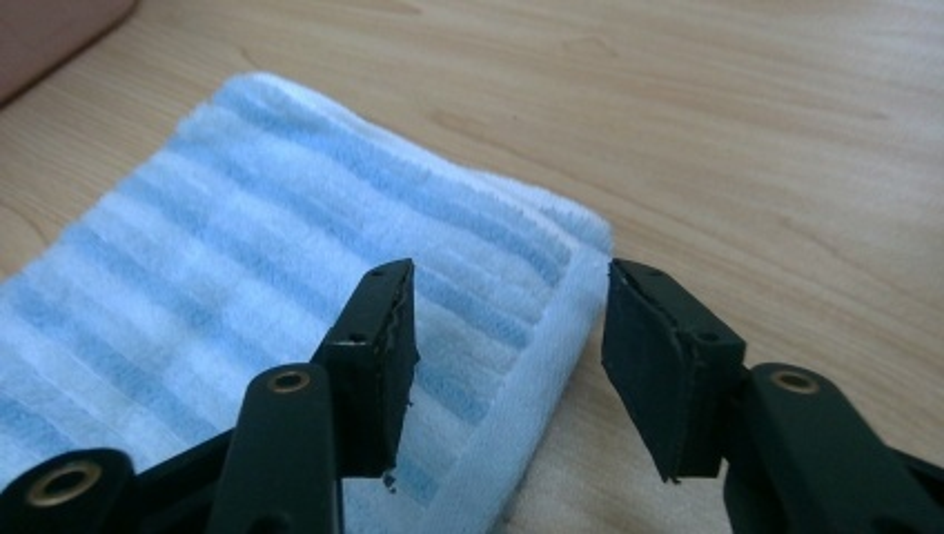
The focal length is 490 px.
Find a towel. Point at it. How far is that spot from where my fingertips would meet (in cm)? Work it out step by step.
Where the fingertips would meet: at (509, 294), depth ~ 11.2 cm
Towel: at (185, 292), depth ~ 11.6 cm
Forward = object depth - fingertip depth = 11.6 - 11.2 = 0.4 cm
Right of the fingertips ~ -7.8 cm
Down from the fingertips ~ 0.0 cm
Distance = sqrt(forward**2 + right**2 + down**2) = sqrt(0.4**2 + (-7.8)**2 + 0.0**2) = 7.8 cm
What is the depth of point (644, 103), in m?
0.168
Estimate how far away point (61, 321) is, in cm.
11.0
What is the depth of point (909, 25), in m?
0.182
